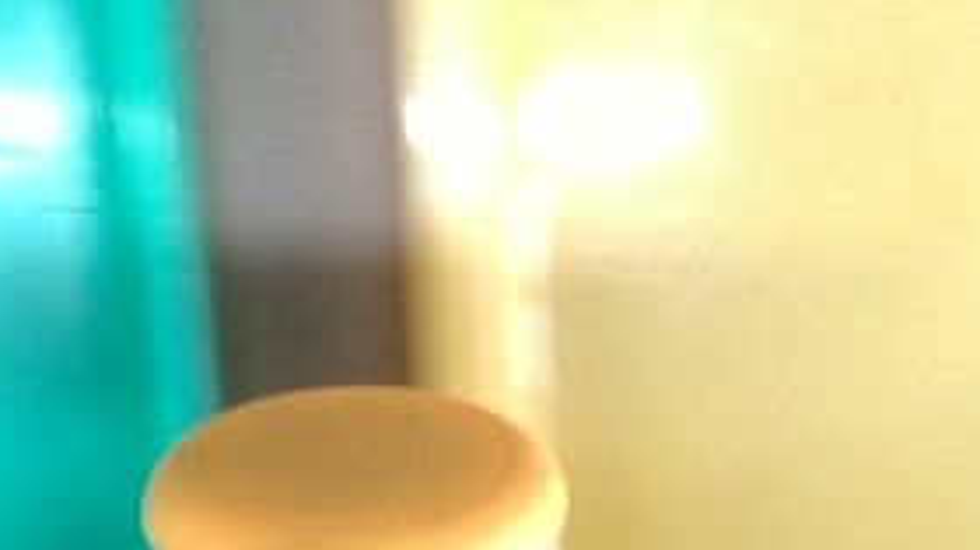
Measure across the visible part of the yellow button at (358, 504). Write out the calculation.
Real size ≈ 4.1 cm
Edges: (144, 521), (563, 489)
Size in pixels = √((563 − 144)² + (521 − 489)²) = 420 px
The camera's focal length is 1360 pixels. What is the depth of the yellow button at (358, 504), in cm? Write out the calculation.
Distance = focal length × real size / size in pixels = 1360 × 4.1 / 420 = 13.3 cm
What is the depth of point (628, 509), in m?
0.294
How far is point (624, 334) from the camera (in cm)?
28.7
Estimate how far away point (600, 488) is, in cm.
29.2
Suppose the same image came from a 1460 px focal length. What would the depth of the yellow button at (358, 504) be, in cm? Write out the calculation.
Distance = focal length × real size / size in pixels = 1460 × 4.1 / 420 = 14.3 cm
